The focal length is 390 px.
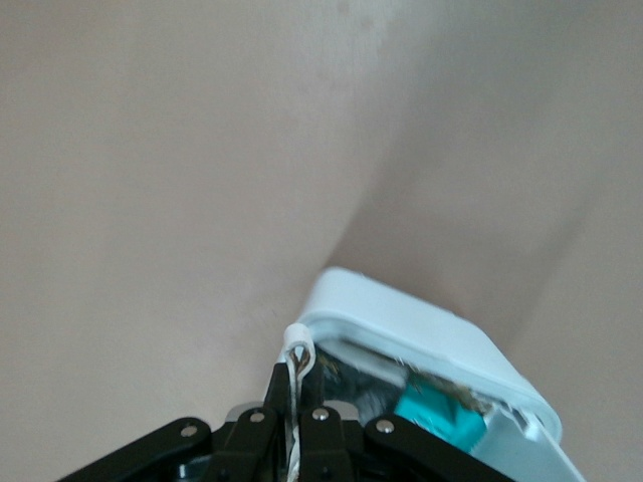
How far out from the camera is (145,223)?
31.1cm

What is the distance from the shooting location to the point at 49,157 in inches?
12.07

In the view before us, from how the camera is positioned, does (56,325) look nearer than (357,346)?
No

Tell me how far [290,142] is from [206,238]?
10.1 centimetres

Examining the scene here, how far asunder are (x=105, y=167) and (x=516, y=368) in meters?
0.365

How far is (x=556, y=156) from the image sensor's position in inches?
10.90

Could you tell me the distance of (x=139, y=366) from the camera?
13.35 inches

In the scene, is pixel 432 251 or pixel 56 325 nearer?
pixel 432 251

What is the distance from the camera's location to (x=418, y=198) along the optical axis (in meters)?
0.290

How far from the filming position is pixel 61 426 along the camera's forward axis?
360mm

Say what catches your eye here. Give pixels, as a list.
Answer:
- band (295, 402)

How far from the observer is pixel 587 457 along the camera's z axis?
0.323 m

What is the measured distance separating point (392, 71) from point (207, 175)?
0.157 metres

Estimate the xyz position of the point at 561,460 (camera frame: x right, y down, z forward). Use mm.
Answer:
(97, 90, 158)

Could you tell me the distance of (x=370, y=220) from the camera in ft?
0.972

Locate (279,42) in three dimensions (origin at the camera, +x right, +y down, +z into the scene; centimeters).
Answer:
(-3.2, -14.3, 27.7)

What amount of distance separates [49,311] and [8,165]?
0.414 feet

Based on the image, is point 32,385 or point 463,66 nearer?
point 463,66
